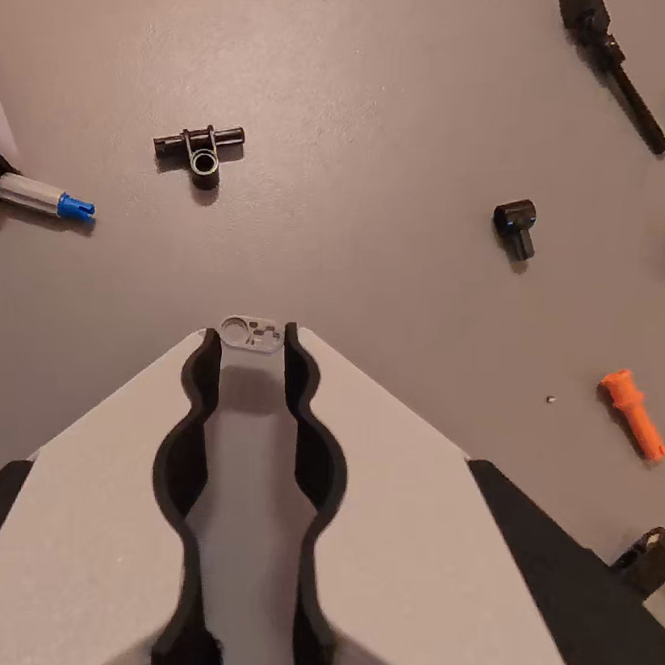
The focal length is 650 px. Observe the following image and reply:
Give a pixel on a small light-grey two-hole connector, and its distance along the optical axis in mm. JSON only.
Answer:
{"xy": [251, 333], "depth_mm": 153}

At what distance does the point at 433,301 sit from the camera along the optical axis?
0.179 metres

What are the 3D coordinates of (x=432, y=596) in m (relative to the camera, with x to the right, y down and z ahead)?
(0.011, 0.031, 0.073)

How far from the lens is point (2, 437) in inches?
6.05

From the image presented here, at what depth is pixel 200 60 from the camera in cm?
18.4

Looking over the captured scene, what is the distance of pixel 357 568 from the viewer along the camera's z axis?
0.076 meters

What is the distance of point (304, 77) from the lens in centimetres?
18.8

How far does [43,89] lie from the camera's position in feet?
0.575

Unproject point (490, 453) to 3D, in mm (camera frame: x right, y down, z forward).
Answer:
(39, 33, 172)

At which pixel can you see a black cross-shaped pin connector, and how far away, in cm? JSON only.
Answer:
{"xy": [201, 148], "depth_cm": 17.1}

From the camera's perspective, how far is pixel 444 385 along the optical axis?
17.5cm

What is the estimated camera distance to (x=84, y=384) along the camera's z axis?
0.160 meters
